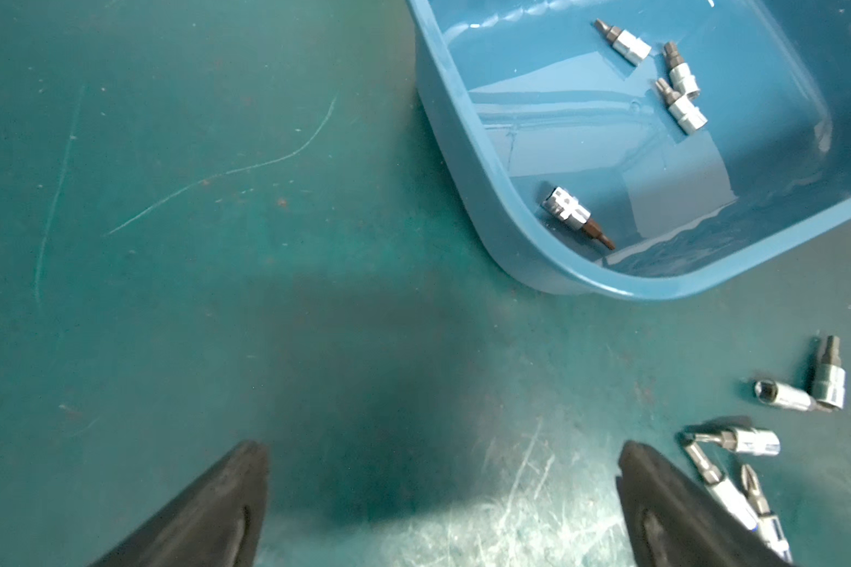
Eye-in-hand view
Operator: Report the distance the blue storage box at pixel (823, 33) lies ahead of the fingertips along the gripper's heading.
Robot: 163 millimeters.
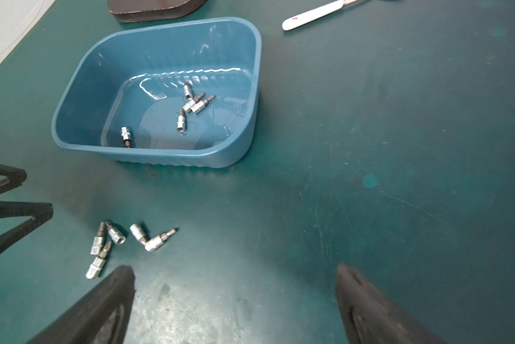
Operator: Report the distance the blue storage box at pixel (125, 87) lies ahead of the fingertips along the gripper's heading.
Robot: 291 millimeters.
